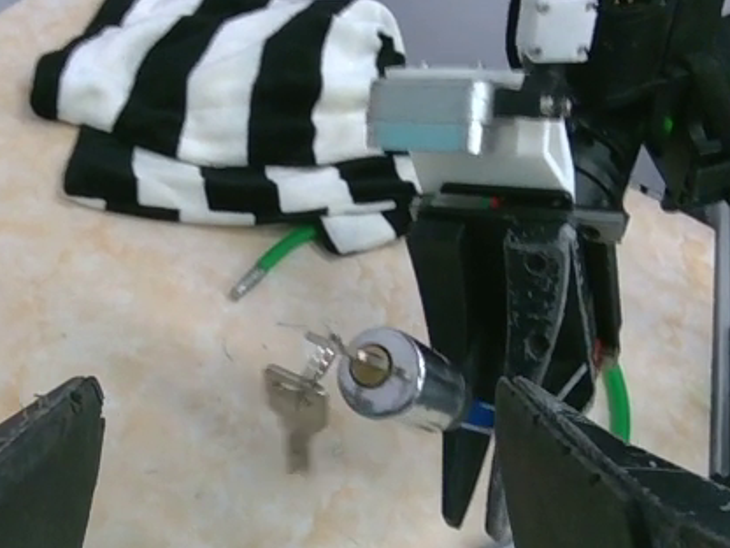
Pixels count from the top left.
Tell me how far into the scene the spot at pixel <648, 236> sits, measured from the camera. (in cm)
77
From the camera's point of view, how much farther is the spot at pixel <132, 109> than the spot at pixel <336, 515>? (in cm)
14
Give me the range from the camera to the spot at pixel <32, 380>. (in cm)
45
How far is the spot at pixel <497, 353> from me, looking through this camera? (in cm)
30
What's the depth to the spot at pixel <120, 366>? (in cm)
48
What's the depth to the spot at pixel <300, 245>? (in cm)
60
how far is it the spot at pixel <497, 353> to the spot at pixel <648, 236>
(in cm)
52
